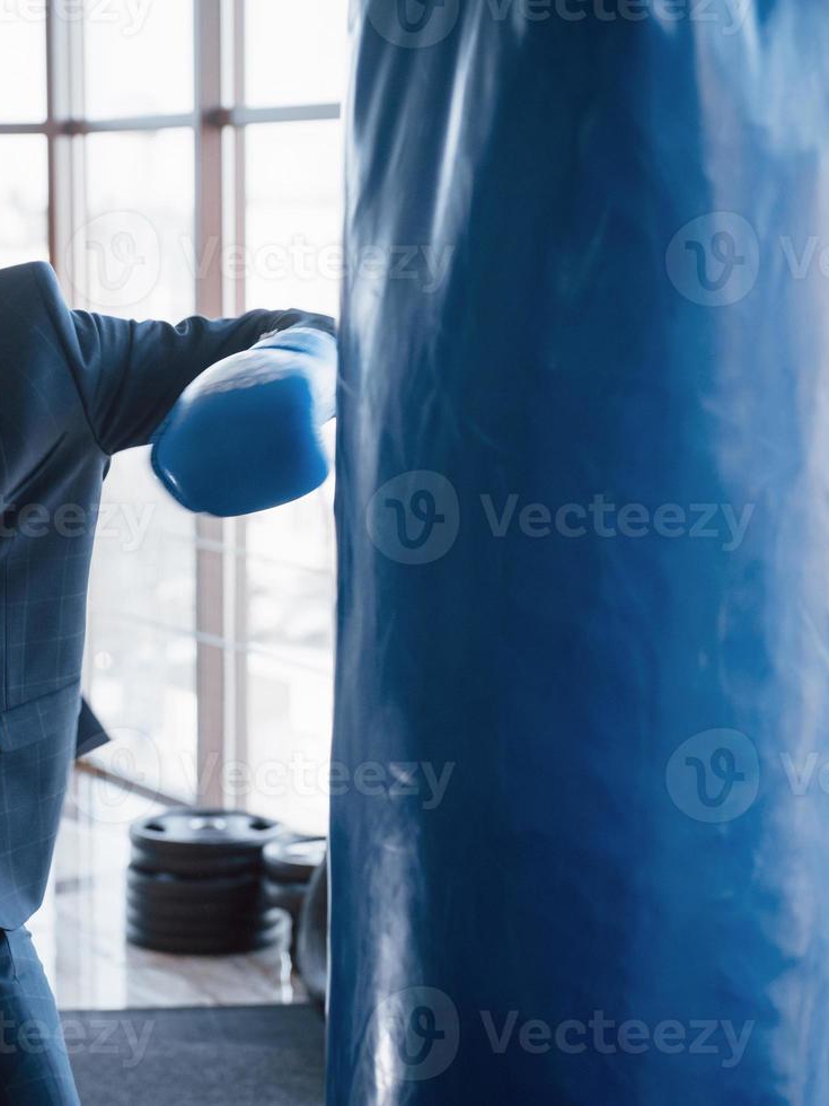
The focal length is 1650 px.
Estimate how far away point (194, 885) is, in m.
5.01
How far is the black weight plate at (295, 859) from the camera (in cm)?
489.5
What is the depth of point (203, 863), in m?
5.03
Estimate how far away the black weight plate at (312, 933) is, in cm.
434.8
